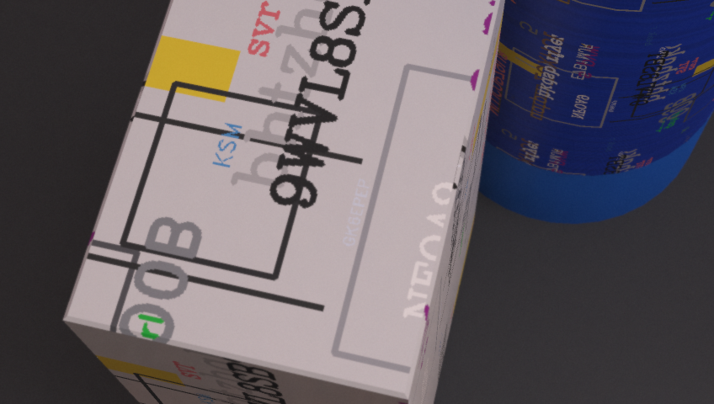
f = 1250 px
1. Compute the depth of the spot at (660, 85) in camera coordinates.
30.8 cm
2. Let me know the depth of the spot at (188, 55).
24.1 cm
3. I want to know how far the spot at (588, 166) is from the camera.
35.3 cm
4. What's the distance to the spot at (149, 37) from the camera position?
42.7 cm
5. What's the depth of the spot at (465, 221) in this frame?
31.5 cm
